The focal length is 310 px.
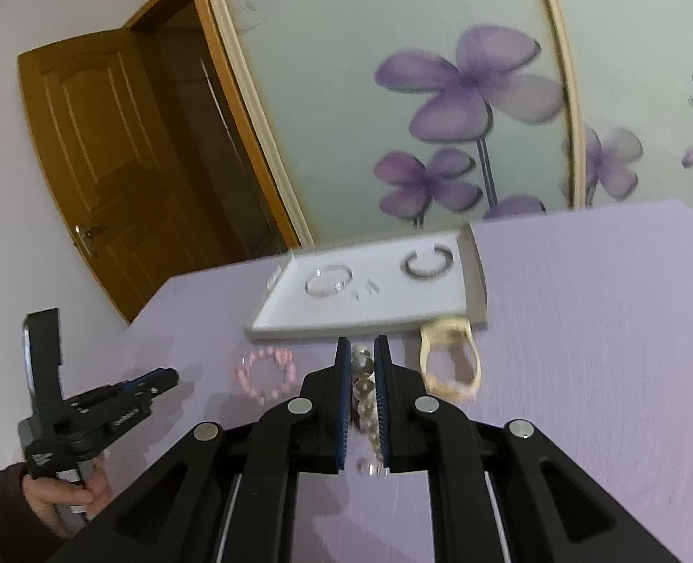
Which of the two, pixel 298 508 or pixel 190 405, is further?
pixel 190 405

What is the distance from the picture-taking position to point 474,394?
0.237 meters

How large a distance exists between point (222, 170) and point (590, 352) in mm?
2383

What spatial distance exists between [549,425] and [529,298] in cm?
15.5

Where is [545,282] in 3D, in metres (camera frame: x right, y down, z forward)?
(0.234, 0.003, 0.307)

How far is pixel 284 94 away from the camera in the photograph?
0.678m

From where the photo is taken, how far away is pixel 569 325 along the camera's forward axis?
248 millimetres

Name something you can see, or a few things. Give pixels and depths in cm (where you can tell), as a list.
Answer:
- white pearl strand [365, 393]
- wooden door [110, 155]: 109.3 cm

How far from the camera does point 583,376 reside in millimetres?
201

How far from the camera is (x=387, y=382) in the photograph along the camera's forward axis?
0.290 ft

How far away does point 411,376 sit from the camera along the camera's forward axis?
93mm

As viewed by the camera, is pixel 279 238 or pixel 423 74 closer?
pixel 423 74

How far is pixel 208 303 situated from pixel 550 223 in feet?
1.950

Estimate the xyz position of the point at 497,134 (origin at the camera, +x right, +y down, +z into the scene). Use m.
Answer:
(0.373, -0.366, 0.633)

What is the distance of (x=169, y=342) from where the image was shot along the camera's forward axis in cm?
45.9

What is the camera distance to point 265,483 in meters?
0.051

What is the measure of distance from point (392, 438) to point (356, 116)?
2.513 feet
